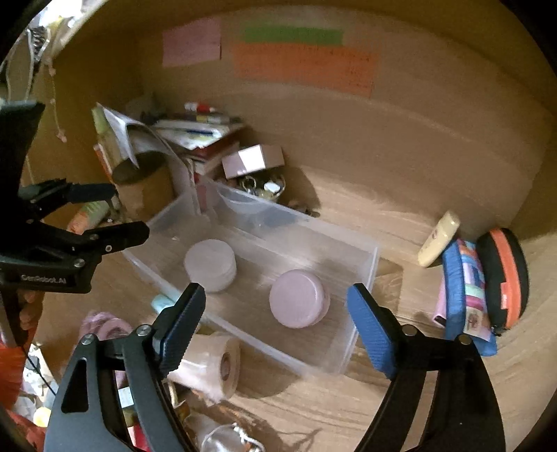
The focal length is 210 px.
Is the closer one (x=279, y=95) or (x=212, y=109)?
(x=279, y=95)

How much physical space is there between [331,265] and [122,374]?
0.301m

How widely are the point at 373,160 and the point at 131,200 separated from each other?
360 mm

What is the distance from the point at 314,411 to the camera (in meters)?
0.160

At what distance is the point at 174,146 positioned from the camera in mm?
266

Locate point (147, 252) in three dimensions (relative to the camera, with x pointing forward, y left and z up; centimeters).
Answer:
(23.3, 16.0, -2.8)

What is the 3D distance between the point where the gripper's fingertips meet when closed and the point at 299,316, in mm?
85

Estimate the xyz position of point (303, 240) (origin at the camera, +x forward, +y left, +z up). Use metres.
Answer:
(0.287, -0.037, -0.014)

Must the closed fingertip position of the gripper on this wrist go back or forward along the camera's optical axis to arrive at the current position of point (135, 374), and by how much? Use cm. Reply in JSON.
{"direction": "back", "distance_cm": 8.2}

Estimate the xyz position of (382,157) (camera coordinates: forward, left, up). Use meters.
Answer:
(0.273, -0.157, 0.107)

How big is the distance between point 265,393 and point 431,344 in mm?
182

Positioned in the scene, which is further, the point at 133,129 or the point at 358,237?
the point at 133,129

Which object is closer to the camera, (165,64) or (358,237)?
(358,237)

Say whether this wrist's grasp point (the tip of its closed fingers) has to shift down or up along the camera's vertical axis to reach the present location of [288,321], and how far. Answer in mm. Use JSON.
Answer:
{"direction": "down", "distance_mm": 54}

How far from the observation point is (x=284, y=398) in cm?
17.1

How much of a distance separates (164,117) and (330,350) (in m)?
0.439

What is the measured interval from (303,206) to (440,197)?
0.236m

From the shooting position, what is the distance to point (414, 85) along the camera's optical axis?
18.3 centimetres

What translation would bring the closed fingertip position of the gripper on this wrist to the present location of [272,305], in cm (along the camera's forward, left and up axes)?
(8.7, 0.5, -4.3)

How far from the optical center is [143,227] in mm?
136

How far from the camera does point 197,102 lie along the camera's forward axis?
0.329m

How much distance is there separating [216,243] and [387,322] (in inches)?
9.07

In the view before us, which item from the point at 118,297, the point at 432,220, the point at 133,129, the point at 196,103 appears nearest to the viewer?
the point at 118,297

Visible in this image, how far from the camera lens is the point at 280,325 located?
0.231m

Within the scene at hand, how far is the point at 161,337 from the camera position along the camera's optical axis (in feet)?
0.217

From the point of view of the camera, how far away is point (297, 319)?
0.196 metres

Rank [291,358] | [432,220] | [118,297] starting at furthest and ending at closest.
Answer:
[432,220] → [118,297] → [291,358]
